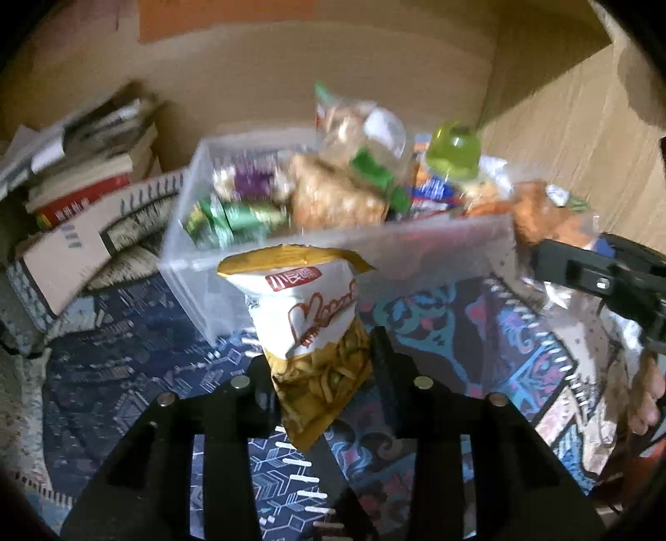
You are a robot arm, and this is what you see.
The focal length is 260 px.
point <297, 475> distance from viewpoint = 3.8 in
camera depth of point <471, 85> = 11.7 in
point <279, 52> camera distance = 8.3 in
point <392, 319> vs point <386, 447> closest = point <386, 447>
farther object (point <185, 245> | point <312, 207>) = point <312, 207>
